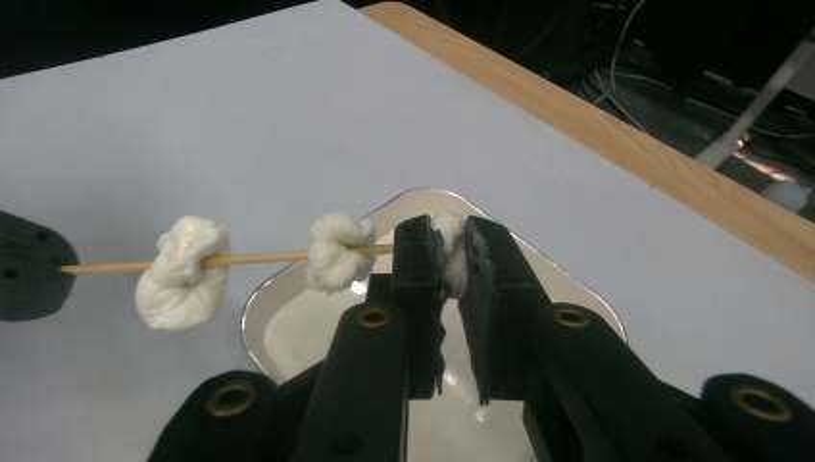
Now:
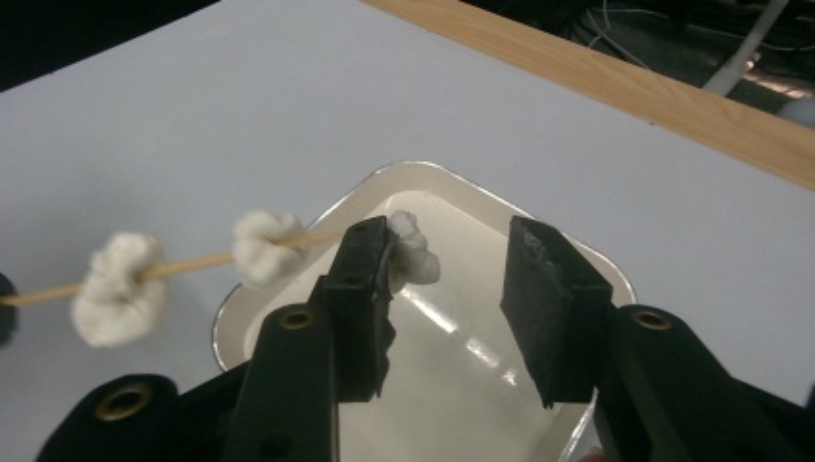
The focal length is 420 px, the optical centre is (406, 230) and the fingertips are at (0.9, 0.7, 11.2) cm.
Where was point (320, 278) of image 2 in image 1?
[379, 276]
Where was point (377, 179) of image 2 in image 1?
[403, 201]
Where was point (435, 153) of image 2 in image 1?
[456, 184]
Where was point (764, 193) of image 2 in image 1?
[746, 263]
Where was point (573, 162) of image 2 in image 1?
[580, 211]
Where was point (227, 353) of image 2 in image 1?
[254, 348]
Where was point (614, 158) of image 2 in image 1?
[616, 213]
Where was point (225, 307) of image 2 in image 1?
[251, 302]
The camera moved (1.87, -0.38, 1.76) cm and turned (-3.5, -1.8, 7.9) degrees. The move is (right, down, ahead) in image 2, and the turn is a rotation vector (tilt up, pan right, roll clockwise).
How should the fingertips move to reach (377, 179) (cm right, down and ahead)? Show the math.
Same point in image 1: (403, 201)
Lens distortion: small
Corrected for the turn = (403, 201) rotated by (3.5, 1.8, -7.9) degrees = (410, 175)
Shift in x = 410 - 377 = 33 px
Pixels from centre = 410 - 406 = 4 px
Depth = (focal length × move right - pixels from centre × move ahead) / shift = (420 × 1.87 - 4 × 1.76) / 33 = (785.4 - 7.04) / 33 = 778.36 / 33 = 23.6 cm
Right of the camera = (x - centre x) × depth / focal length = (377 - 406) × 23.6 / 420 = -1.6 cm
Down from the camera = (y - centre y) × depth / focal length = (179 - 230) × 23.6 / 420 = -2.9 cm
Offset = (right, down, depth) - fingertips = (-1.6, -2.9, 23.6) - (0.9, 0.7, 11.2) = (-2.5, -3.6, 12.4) cm
Between the fingers? no
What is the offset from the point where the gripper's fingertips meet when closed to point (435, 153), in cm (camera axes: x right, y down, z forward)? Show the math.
Same point in image 1: (456, 184)
Lens distortion: small
Corrected for the turn = (456, 184) rotated by (3.5, 1.8, -7.9) degrees = (461, 150)
Shift in x = 461 - 435 = 26 px
Pixels from centre = 461 - 406 = 55 px
Depth = (focal length × move right - pixels from centre × move ahead) / shift = (420 × 1.87 - 55 × 1.76) / 26 = (785.4 - 96.8) / 26 = 688.6 / 26 = 26.5 cm
Right of the camera = (x - centre x) × depth / focal length = (435 - 406) × 26.5 / 420 = 1.8 cm
Down from the camera = (y - centre y) × depth / focal length = (153 - 230) × 26.5 / 420 = -4.9 cm
Offset = (right, down, depth) - fingertips = (1.8, -4.9, 26.5) - (0.9, 0.7, 11.2) = (0.9, -5.6, 15.3) cm
Between the fingers? no
